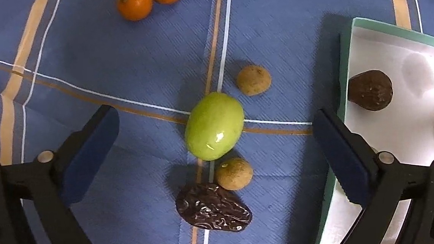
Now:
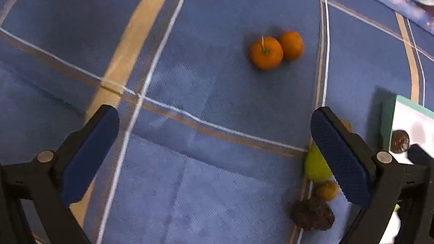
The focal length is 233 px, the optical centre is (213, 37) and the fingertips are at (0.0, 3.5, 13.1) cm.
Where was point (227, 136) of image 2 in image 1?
[101, 101]
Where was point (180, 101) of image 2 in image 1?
[61, 71]
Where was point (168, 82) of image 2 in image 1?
[53, 55]
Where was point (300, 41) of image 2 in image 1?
out of view
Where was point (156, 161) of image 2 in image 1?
[41, 130]
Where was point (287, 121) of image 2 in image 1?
[169, 77]
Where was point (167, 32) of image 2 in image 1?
[54, 10]
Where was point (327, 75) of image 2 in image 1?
[229, 8]
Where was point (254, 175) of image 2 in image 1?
[128, 145]
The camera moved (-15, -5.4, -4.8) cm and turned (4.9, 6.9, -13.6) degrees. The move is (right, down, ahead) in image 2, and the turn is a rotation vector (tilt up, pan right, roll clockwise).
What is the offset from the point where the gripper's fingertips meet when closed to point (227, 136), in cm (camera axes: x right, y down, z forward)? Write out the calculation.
Match in image 1: (101, 101)
Lens distortion: too large to triangulate
Estimated depth ≈ 21.5 cm
Right of the camera ≈ 1.4 cm
Down from the camera ≈ 9.7 cm
Offset = (right, down, depth) - fingertips = (1.4, 9.7, 21.5) - (0.0, 3.5, 13.1) = (1.4, 6.2, 8.4) cm
Would closing now pinch that exact spot? no
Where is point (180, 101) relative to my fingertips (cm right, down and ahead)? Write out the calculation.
Match in image 1: (61, 71)
Lens distortion: too large to triangulate
Estimated depth ≈ 22.4 cm
Right of the camera = (x - centre x) · depth / focal length = (180 - 213) · 22.4 / 233 = -3.2 cm
Down from the camera = (y - centre y) · depth / focal length = (101 - 37) · 22.4 / 233 = 6.2 cm
Offset = (right, down, depth) - fingertips = (-3.2, 6.2, 22.4) - (0.0, 3.5, 13.1) = (-3.2, 2.7, 9.3) cm
Would closing now pinch that exact spot? no
